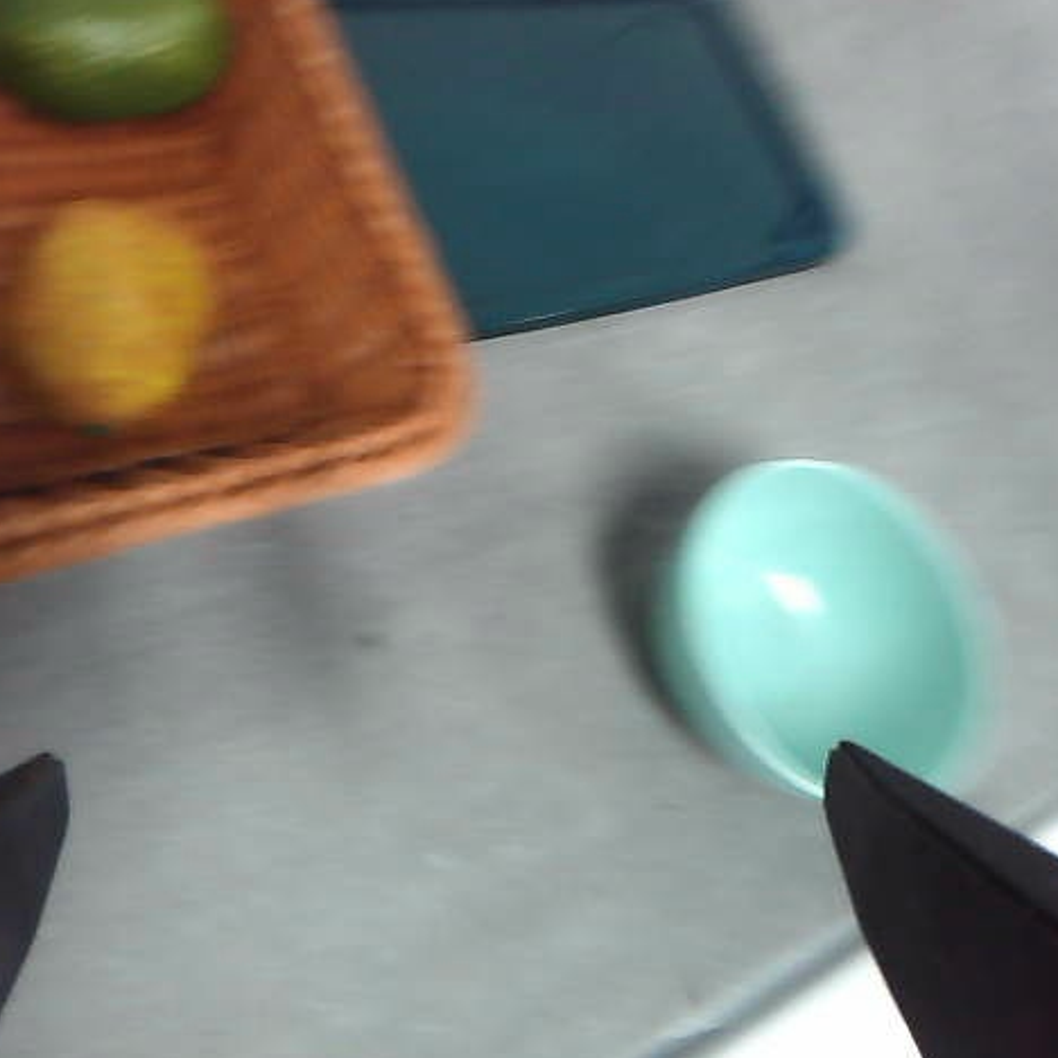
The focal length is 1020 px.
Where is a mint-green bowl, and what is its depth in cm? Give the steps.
Pixel: (819, 620)
Opposite edges: (654, 628), (989, 628)
Size in the image = 989 - 654 = 335 px
True size ≈ 12.2 cm
Distance from the camera = focal length * true size / size in the image = 1020 * 12.2 / 335 = 37.1 cm
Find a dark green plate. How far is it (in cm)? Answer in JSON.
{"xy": [602, 157], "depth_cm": 45.1}
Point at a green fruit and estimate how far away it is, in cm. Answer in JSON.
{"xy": [84, 53], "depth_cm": 31.4}
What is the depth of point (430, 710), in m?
0.343
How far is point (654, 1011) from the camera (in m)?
0.338
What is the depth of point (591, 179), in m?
0.444
